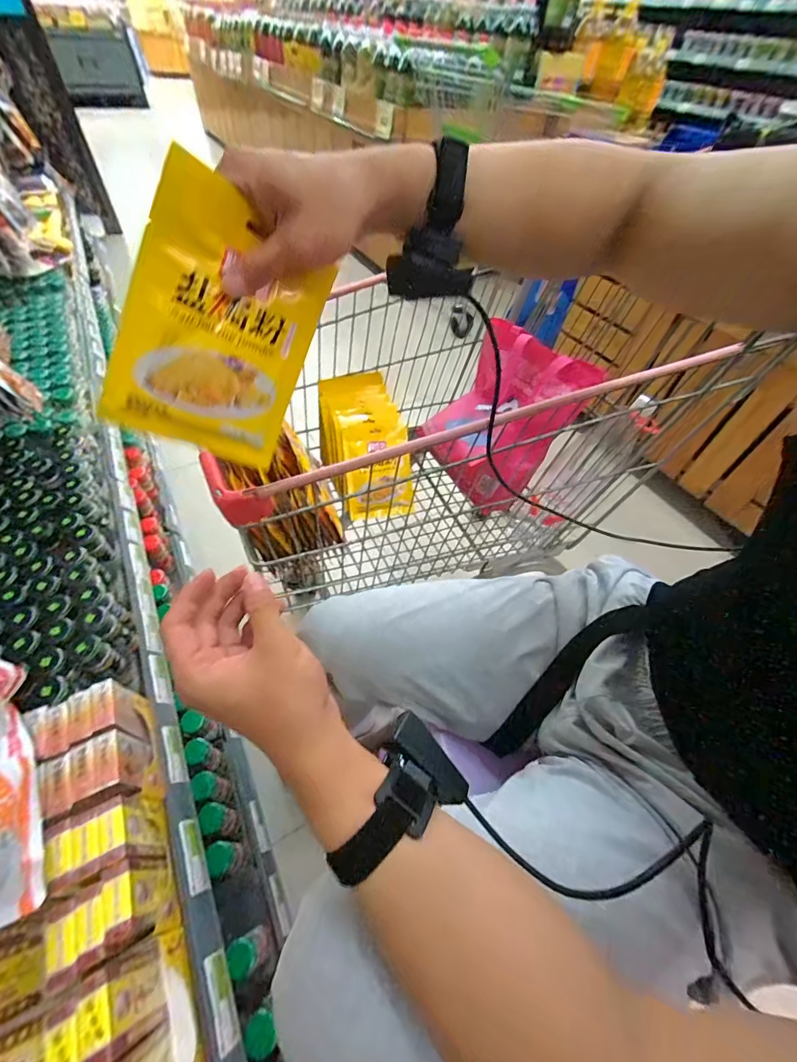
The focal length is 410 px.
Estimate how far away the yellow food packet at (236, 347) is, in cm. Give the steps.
Endpoints: (217, 171), (134, 431)
Real size ≈ 20.3 cm
Size in pixels = √((217 - 134)² + (431 - 171)²) = 273 px
Distance = focal length · real size / size in pixels = 410 · 20.3 / 273 = 30.5 cm
